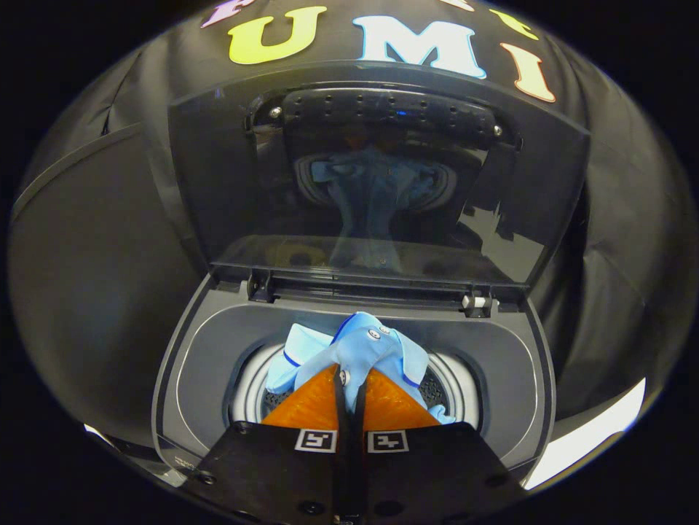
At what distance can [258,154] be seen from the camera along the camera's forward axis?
152mm

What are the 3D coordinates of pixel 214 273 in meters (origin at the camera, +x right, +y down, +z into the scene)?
(-0.155, 0.013, 0.236)

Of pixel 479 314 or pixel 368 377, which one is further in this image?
pixel 479 314

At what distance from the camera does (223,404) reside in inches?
7.30

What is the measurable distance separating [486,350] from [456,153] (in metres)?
0.229

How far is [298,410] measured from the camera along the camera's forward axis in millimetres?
81

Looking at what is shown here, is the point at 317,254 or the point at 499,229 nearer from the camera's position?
the point at 499,229

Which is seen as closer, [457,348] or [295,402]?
[295,402]

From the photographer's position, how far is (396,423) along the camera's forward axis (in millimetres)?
71

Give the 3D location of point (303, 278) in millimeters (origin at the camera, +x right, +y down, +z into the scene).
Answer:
(-47, 19, 237)

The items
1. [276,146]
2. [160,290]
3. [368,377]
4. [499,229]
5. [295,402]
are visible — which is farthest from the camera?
[160,290]

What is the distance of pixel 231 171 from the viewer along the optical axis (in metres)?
0.164

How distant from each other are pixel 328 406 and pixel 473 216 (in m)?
0.183

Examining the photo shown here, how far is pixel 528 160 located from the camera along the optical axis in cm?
12.1

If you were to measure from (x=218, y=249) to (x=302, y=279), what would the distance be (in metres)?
0.102

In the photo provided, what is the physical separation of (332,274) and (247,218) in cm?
10.4

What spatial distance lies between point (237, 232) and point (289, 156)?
10.3cm

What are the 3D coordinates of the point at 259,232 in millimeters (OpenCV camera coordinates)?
(-84, -33, 208)

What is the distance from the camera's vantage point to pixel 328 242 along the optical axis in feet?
0.687

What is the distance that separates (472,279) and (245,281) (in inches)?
9.27

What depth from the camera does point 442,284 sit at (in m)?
0.224

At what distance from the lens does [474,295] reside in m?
0.220

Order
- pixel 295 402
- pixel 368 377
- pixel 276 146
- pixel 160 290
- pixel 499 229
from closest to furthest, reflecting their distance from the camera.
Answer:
pixel 295 402
pixel 368 377
pixel 276 146
pixel 499 229
pixel 160 290
